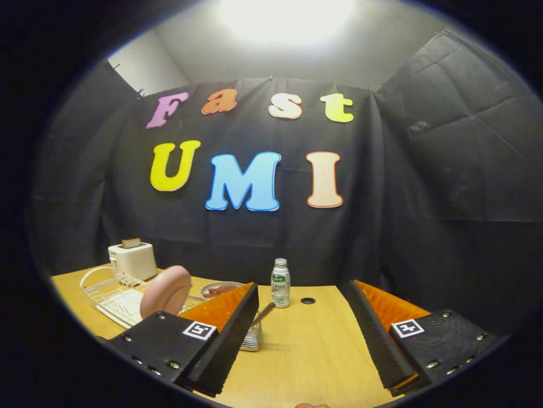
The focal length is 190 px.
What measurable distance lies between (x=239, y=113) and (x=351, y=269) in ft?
3.59

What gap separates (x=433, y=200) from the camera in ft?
1.53

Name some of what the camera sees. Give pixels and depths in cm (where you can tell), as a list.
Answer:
- toaster [133,259]
- dish rack [113,294]
- plate [166,292]
- bench [305,351]
- bottle [280,283]: 50.8 cm

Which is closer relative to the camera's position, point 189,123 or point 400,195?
point 400,195

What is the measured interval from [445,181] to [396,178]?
0.28m

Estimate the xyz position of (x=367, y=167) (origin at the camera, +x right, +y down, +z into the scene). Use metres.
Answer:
(0.463, -0.212, 0.803)

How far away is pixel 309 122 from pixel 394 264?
2.955 ft

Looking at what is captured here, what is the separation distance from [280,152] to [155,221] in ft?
2.47

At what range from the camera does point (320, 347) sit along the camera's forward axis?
0.905 feet

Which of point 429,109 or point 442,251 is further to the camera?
point 429,109

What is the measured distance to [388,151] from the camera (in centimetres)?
74.8

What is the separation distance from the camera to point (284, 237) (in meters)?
0.79

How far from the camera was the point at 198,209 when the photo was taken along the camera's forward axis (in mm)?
839

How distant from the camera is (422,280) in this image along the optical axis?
448 millimetres

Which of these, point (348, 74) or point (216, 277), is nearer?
point (216, 277)

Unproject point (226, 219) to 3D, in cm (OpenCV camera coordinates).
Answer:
(-20.5, 7.8, 82.2)

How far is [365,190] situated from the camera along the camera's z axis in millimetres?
795

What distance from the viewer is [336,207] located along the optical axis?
0.79 m
